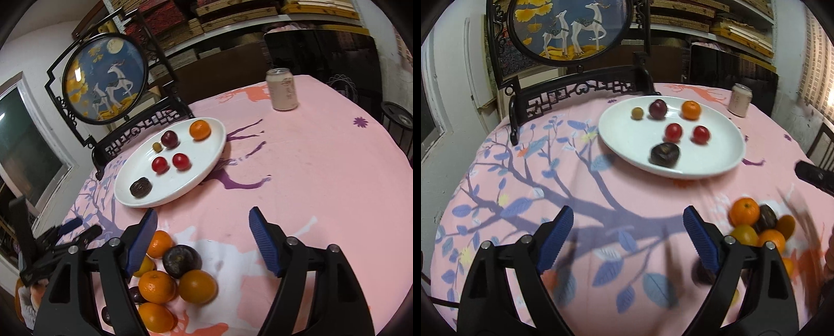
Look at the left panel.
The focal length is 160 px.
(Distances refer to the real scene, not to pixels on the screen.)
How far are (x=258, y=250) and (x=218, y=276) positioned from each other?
5.0 cm

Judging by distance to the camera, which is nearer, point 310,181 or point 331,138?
point 310,181

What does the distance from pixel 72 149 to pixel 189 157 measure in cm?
132.8

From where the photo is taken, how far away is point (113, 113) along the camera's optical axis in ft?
1.407

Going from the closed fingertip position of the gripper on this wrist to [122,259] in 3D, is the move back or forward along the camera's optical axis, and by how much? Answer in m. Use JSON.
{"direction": "back", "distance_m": 0.065}

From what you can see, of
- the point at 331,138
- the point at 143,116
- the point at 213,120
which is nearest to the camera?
the point at 331,138

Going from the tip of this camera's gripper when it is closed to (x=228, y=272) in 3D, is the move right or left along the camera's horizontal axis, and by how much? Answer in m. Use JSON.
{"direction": "right", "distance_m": 0.024}

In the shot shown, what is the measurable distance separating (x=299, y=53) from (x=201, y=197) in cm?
251.3

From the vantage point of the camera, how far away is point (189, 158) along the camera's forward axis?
307 millimetres

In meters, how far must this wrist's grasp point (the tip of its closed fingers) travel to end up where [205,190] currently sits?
0.109

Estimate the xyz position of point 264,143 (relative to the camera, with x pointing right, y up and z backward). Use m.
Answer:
(0.103, 0.042, -0.255)

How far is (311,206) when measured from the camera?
5.76 inches

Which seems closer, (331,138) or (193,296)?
(193,296)

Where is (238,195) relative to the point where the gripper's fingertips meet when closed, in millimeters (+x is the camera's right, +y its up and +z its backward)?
(44, 2, -79)

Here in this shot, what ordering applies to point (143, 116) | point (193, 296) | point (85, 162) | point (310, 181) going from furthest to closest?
point (85, 162)
point (143, 116)
point (310, 181)
point (193, 296)

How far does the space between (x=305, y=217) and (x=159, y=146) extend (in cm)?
34.0

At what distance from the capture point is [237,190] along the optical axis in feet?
0.700

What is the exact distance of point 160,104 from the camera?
45.9cm

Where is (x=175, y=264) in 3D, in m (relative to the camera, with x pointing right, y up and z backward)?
(-0.030, -0.103, -0.147)

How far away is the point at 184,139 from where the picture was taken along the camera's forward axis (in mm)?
375

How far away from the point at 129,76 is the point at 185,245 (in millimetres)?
475

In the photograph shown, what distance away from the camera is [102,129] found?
131.6 centimetres

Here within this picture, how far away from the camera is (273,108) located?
336mm

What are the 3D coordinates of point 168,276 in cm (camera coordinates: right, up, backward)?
(-3.8, -11.6, -14.0)

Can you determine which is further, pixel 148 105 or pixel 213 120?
pixel 148 105

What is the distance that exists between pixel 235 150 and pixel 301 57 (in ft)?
7.734

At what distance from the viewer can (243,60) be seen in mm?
858
